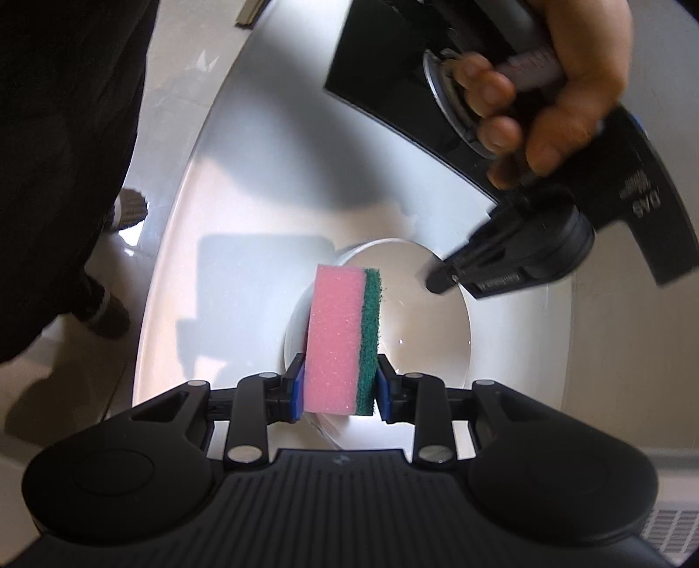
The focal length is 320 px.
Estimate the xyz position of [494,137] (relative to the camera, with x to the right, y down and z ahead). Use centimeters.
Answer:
(6.7, -6.2, 11.9)

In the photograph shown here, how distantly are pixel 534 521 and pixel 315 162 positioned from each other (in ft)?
0.890

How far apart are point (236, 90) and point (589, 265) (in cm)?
57.3

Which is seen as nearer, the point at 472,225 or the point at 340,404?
the point at 340,404

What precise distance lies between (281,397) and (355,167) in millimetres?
237

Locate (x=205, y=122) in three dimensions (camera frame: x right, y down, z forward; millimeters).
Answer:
(-103, -122, 214)

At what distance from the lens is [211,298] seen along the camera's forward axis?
211 millimetres

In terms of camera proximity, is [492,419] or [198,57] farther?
[198,57]

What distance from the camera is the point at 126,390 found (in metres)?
0.896

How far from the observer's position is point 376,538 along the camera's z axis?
0.121ft

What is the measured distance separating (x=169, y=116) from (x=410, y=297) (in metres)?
1.251

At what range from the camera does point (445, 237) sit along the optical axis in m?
0.343

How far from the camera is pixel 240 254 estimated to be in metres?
0.224

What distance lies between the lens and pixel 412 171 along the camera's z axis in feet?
1.062

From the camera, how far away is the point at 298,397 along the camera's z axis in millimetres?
101

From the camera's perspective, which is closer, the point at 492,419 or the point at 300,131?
the point at 492,419

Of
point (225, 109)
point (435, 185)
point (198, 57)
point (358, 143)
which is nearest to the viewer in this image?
point (225, 109)

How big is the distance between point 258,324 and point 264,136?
14.8 centimetres

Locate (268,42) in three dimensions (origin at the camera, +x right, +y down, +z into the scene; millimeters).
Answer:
(-67, -227, 243)

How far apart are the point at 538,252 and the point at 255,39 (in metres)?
0.293

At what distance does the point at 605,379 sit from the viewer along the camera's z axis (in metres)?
0.368

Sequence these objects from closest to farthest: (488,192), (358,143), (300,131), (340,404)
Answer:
(340,404) → (300,131) → (358,143) → (488,192)

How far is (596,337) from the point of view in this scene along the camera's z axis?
403 mm
